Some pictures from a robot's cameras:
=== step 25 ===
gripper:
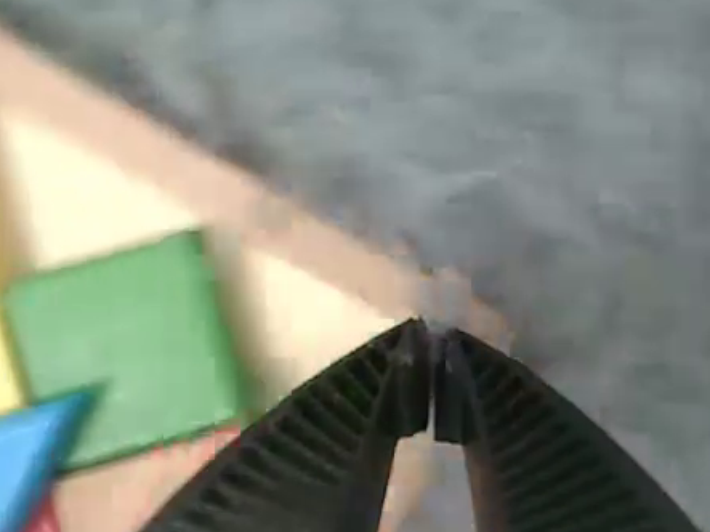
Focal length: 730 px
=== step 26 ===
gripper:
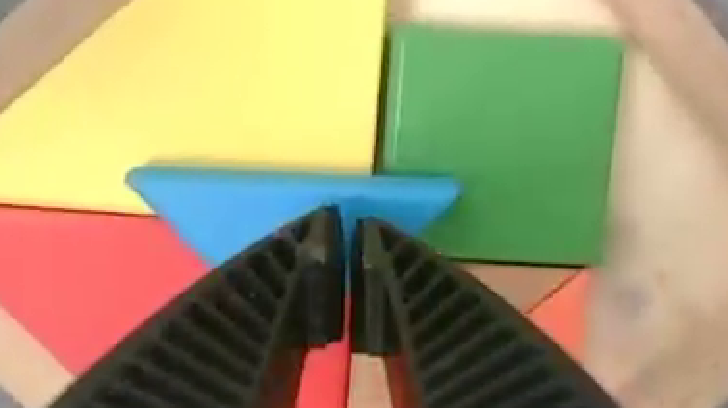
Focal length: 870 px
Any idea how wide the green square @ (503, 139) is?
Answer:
I'd estimate 3.6 cm.
